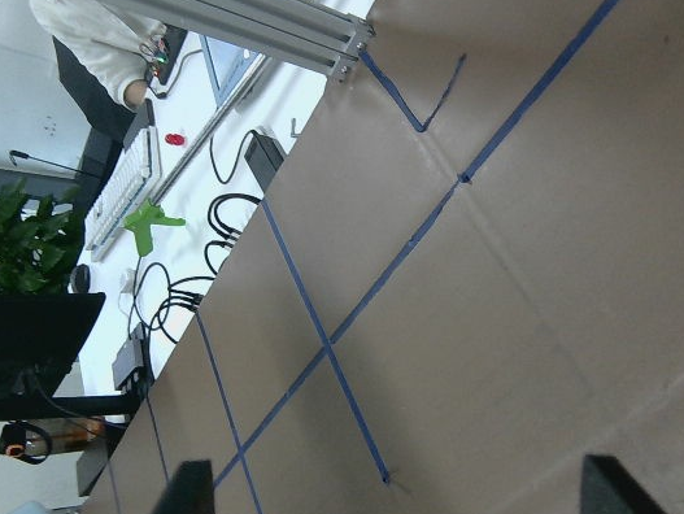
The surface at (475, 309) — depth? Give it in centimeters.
51.5

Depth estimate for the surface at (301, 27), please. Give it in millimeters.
596

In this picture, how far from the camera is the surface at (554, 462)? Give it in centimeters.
44.9

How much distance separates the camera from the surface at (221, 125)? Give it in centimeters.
106.9

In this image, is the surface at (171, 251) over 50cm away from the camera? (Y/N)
Y

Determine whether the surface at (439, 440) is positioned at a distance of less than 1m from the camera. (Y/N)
Y

